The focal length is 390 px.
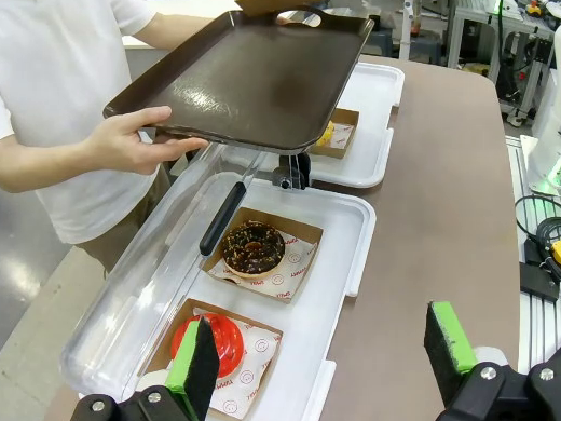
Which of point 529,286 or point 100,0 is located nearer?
point 100,0

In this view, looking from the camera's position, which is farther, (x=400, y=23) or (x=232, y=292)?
(x=400, y=23)

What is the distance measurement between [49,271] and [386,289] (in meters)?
1.75

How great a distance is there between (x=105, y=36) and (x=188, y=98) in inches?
10.36

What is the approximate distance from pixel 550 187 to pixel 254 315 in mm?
809

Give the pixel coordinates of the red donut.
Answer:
(223, 339)

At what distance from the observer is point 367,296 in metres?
0.54

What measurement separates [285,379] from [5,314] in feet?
5.71

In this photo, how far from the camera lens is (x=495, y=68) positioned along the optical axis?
213.5cm

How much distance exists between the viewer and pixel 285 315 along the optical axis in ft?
1.69

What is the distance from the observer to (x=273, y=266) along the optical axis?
0.55 meters

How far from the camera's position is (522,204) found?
0.82m

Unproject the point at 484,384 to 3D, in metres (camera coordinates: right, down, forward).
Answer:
(0.053, 0.046, 0.085)

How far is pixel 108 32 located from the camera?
61.1cm

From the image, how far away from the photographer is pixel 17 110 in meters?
0.50

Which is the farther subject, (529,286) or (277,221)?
(529,286)

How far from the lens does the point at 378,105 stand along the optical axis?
0.84m

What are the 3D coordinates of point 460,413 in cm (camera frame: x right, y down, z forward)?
(4.2, 4.8, 7.7)
